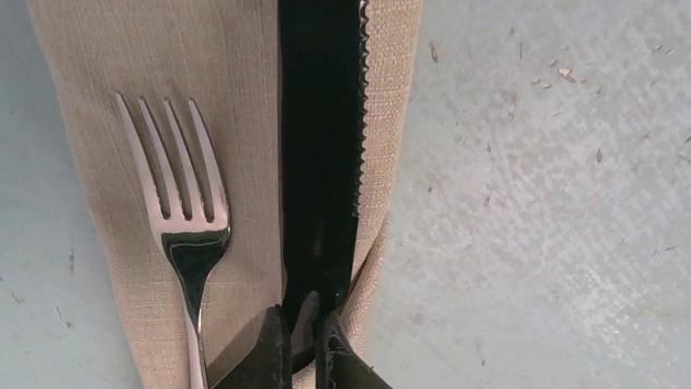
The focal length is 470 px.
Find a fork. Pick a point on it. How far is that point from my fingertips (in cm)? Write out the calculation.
Where the fingertips would meet: at (311, 321), depth ≈ 14.9 cm
Fork: at (189, 230), depth ≈ 16.0 cm
Forward = object depth - fingertip depth = 16.0 - 14.9 = 1.1 cm
Right of the fingertips ≈ -4.2 cm
Down from the fingertips ≈ -2.9 cm
Straight-line distance = √(forward² + right² + down²) = √(1.1² + (-4.2)² + (-2.9)²) = 5.2 cm
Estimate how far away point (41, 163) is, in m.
0.16
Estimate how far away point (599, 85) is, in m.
0.14
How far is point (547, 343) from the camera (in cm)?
18.9
